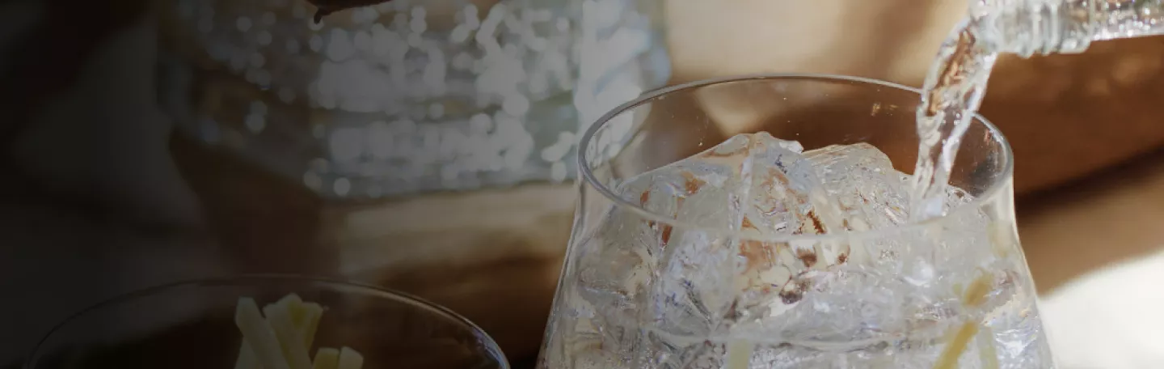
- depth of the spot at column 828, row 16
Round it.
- 40 cm.
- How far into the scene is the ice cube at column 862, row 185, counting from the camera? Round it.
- 32 cm.
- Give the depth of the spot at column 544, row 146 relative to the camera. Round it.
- 40 cm.
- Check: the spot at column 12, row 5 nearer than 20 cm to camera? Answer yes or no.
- No.
